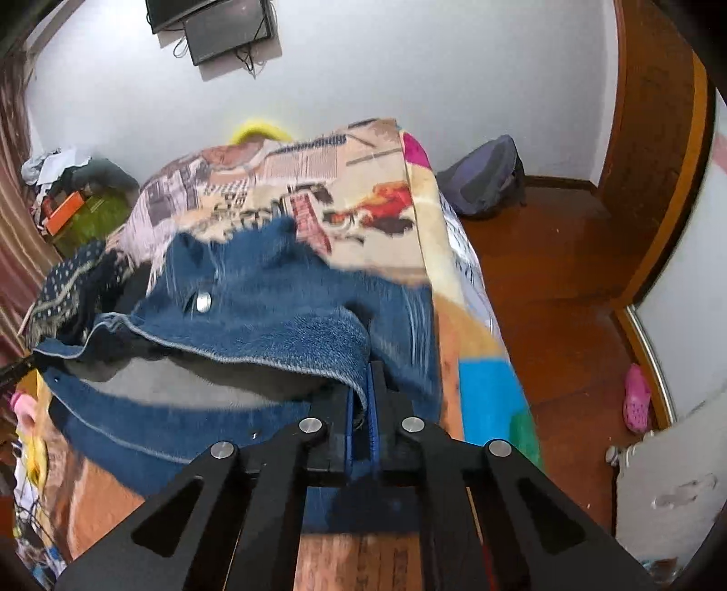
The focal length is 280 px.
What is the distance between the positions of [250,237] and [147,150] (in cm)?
155.0

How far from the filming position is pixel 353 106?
1.110 m

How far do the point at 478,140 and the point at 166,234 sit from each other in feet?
4.938

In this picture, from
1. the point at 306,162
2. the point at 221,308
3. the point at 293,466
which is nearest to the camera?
the point at 293,466

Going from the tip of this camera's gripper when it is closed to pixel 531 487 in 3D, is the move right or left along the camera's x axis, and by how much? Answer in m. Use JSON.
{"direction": "right", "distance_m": 0.042}

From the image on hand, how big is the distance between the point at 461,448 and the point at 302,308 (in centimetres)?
18.2

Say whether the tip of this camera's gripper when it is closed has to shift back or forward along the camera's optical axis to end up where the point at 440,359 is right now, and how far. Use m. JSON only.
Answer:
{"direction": "forward", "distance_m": 0.098}

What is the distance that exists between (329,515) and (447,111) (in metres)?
1.551

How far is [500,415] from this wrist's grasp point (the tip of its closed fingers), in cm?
15.1

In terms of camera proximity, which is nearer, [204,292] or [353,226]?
[204,292]

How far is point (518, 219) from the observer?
1198 mm

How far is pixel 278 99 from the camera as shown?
3.451 ft

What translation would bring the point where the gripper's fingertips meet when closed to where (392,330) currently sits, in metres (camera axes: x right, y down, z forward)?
(0.026, -0.016, 0.070)

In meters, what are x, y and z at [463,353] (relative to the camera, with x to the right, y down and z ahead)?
(0.098, 0.046, 0.235)

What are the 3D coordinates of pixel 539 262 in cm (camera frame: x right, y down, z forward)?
(79.6, -16.9, 100.8)

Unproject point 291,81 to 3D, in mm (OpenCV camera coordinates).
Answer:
(-296, -1029, 985)

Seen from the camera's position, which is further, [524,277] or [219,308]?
[524,277]

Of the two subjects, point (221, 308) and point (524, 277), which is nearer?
point (221, 308)

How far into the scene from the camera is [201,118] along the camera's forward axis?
104.9 centimetres

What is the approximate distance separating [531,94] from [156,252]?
175.9 centimetres

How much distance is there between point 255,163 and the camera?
604 millimetres

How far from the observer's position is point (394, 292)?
0.745 feet

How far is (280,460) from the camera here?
0.062m

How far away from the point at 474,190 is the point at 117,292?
1.328 meters

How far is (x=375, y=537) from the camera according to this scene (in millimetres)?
130

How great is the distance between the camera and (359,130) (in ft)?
1.950

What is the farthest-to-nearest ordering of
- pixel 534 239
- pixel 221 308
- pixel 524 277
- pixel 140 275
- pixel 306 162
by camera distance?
1. pixel 534 239
2. pixel 524 277
3. pixel 306 162
4. pixel 140 275
5. pixel 221 308
